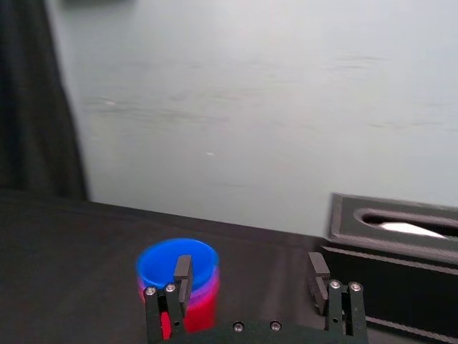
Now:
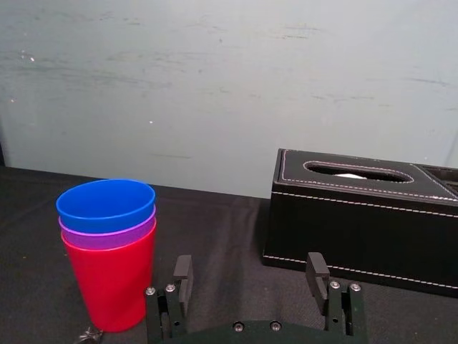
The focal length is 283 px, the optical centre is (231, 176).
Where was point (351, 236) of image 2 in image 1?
[406, 295]
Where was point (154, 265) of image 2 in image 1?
[214, 308]
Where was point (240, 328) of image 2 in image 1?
on the gripper
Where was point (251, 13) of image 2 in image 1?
[304, 49]
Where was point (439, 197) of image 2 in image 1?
out of view
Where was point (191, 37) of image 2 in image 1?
[246, 75]
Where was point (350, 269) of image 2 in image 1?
[408, 329]
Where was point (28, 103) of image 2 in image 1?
[108, 139]
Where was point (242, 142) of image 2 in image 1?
[297, 171]
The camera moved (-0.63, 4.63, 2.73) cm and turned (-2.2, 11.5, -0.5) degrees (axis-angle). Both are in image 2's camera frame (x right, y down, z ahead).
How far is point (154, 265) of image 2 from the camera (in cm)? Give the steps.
Match in image 1: (214, 308)
Lens distortion: small
Corrected for the turn = (214, 308) rotated by (2.2, -11.5, 0.5) degrees = (155, 299)
Parallax in y = 299 − 265 = 34 px
Pixels from centre = 299 − 176 = 123 px
Depth = (focal length × move down − pixels from centre × move ahead) / parallax = (283 × 4.63 − 123 × 2.73) / 34 = (1310.29 − 335.79) / 34 = 974.5 / 34 = 28.7 cm
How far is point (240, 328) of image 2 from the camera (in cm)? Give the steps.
Match in image 1: it moves with the camera, so can't triangulate
Estimated depth ≈ 11.6 cm
